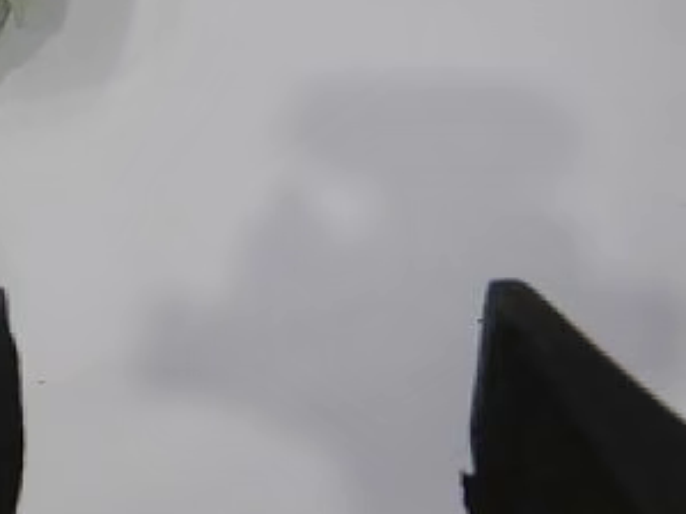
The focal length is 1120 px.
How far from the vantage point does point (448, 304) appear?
0.380 metres

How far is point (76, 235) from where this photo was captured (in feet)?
1.230

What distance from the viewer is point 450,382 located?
36.7 centimetres

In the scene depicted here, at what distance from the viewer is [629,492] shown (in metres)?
0.084

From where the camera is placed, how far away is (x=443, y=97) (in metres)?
0.421

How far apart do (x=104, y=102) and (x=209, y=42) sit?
0.158 feet

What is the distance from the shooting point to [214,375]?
1.176ft

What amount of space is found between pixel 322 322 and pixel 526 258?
0.247ft

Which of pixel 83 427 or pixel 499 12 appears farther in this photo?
pixel 499 12

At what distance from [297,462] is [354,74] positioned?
150 mm

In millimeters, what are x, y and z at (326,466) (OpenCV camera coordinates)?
(-5, 62, 349)

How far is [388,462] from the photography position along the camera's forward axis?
1.155 ft

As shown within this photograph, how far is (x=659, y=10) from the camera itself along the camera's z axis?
1.489 feet

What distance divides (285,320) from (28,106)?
124 mm

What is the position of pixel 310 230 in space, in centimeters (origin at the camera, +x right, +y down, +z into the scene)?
(-1.1, -0.9, 38.7)

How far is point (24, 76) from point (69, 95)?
0.019 metres

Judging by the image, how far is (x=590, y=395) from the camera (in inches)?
3.79

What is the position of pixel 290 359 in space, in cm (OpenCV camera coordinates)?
(-1.7, 3.2, 36.4)

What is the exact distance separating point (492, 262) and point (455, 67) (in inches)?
3.29
